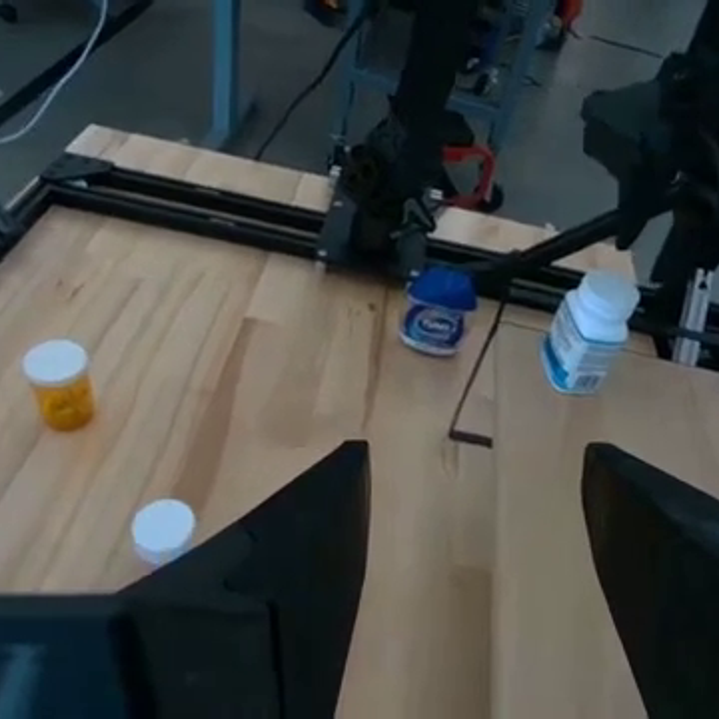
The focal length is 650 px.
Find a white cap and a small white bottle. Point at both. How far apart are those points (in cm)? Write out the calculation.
White cap: pixel (164, 522), depth ≈ 41.9 cm
Small white bottle: pixel (586, 340), depth ≈ 44.6 cm
Gap across the image ≈ 30.5 cm
Depth gap = 44.6 - 41.9 = 2.7 cm
Distance = sqrt(gap across the image^2 + depth gap^2) = sqrt(30.5^2 + 2.7^2) = 30.6 cm
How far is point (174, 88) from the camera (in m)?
2.929
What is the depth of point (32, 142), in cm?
242.5
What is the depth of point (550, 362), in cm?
48.8
